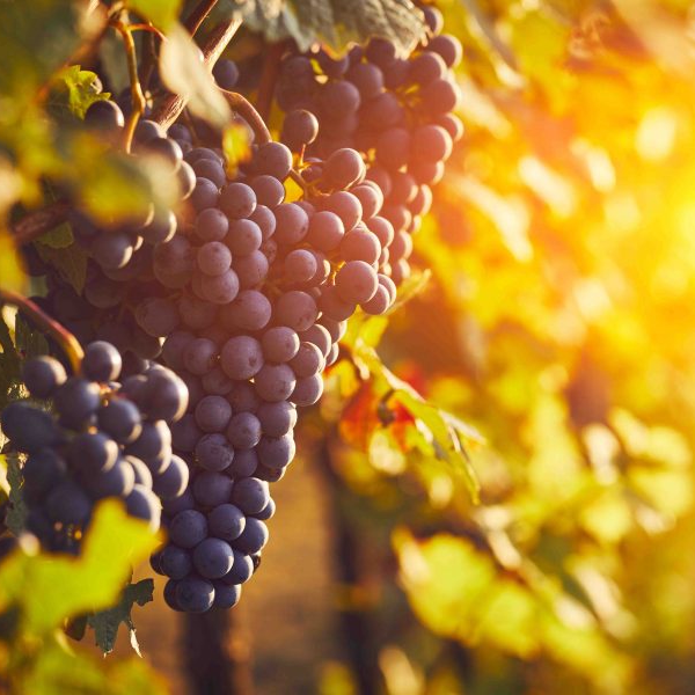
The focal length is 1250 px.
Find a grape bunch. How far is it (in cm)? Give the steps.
Pixel: (94, 441)
Edges: (36, 534), (156, 365)
Span in pixels = sqrt((156 - 36)**2 + (534 - 365)**2) = 207 px
Actual span ~ 6.6 cm
Distance = focal length * actual span / span in pixels = 1250 * 6.6 / 207 = 39.9 cm
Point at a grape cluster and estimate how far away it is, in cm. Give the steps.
Pixel: (261, 282)
Edges: (154, 569), (428, 8)
Span in pixels = sqrt((428 - 154)**2 + (569 - 8)**2) = 624 px
Actual span ~ 23.2 cm
Distance = focal length * actual span / span in pixels = 1250 * 23.2 / 624 = 46.5 cm
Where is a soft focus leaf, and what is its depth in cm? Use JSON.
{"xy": [73, 575], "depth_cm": 36.2}
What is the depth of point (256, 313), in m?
0.45
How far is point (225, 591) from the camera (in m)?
0.46
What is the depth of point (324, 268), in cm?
47.2
